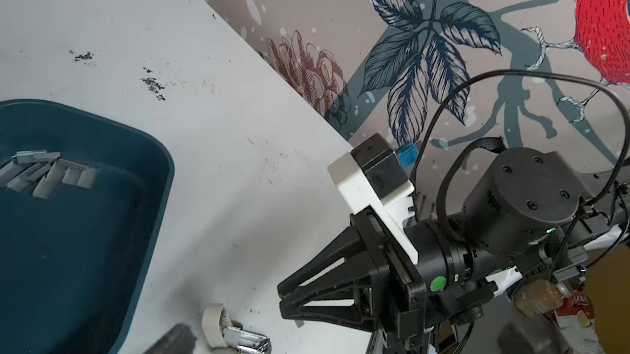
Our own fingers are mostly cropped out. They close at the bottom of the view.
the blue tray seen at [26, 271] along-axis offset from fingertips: 14.9 cm.
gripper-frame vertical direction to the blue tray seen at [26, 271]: Down.
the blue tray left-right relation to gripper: Left.
